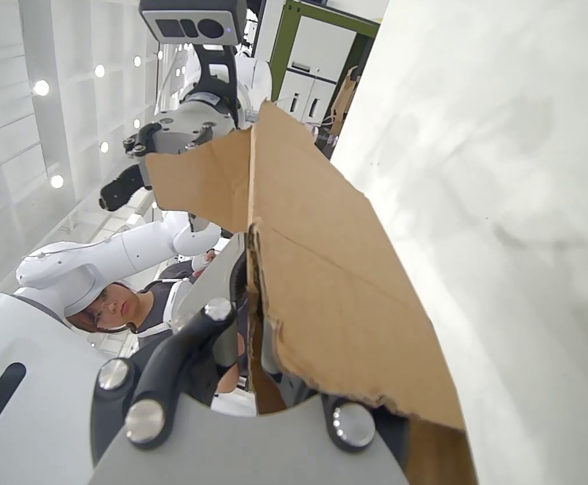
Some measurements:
The point at (348, 62) has a depth from the camera of 94.1 centimeters.
The camera is separated from the point at (179, 32) by 16.9 centimeters.
Between the point at (90, 85) and the point at (522, 57), the lens is nearest to the point at (522, 57).
The point at (437, 298) is at a depth of 28.4 centimeters.
For the point at (272, 319) versus the point at (70, 18), the deeper object is the point at (70, 18).
